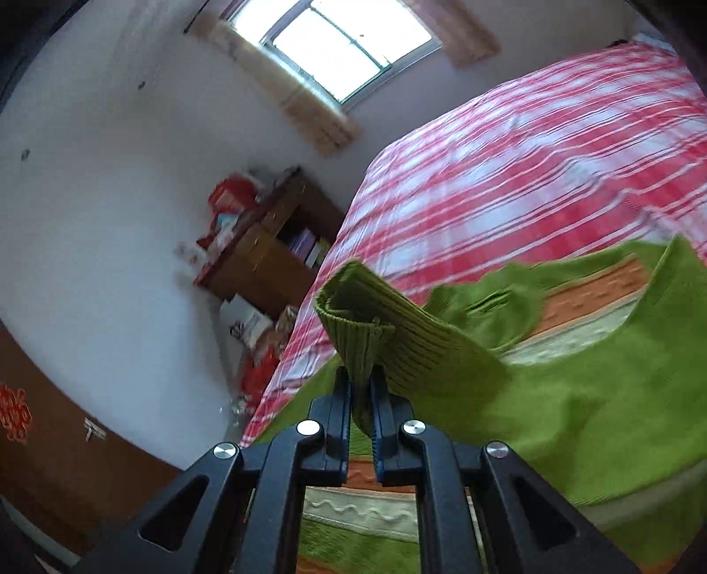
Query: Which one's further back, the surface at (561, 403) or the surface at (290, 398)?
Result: The surface at (290, 398) sits farther back.
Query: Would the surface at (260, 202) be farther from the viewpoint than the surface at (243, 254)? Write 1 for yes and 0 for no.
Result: 1
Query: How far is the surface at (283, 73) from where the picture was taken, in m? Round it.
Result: The surface at (283, 73) sits about 1.3 metres away.
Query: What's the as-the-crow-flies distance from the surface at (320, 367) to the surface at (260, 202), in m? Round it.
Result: The distance is about 1.9 metres.
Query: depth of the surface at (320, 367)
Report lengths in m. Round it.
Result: The depth is 0.4 metres.
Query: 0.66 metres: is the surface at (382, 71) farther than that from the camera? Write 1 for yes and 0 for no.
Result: 1
